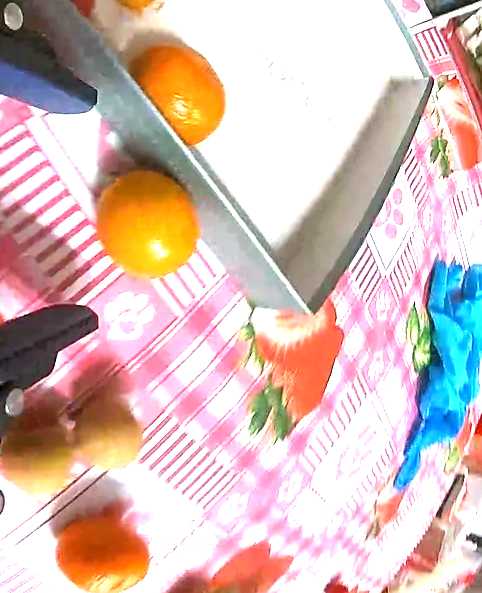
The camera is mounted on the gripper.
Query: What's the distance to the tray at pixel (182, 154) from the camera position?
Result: 110 mm.
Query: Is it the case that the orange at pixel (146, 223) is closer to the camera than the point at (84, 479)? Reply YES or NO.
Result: YES.
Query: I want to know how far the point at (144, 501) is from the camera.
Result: Around 153 mm.
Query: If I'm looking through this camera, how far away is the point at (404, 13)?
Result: Approximately 221 mm.
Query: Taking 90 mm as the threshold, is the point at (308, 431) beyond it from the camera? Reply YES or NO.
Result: YES.
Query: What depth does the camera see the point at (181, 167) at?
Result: Depth: 116 mm.
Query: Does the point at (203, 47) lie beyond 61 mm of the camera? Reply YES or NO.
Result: YES.
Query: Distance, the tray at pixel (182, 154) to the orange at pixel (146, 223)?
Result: Somewhere around 24 mm.
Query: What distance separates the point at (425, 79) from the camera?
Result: The depth is 220 mm.
